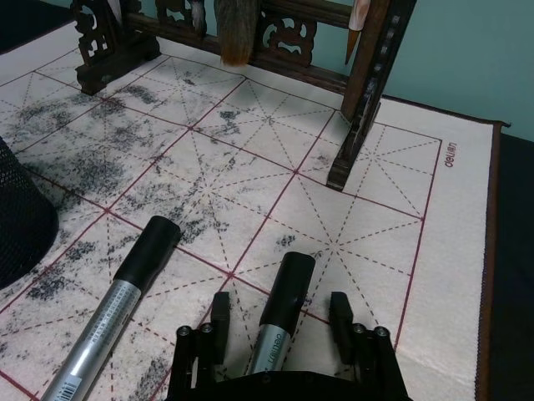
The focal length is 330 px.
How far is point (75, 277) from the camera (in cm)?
19.2
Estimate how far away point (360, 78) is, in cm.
22.5
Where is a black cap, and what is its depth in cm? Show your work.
Location: (294, 277)
Edge pixels: (277, 326), (302, 254)
Apparent span = sqrt((302 - 277)**2 + (326 - 254)**2) = 76 px
True span ~ 4.2 cm
Distance from the camera = focal length * true span / apparent span = 330 * 4.2 / 76 = 18.2 cm
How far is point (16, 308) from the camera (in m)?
0.179
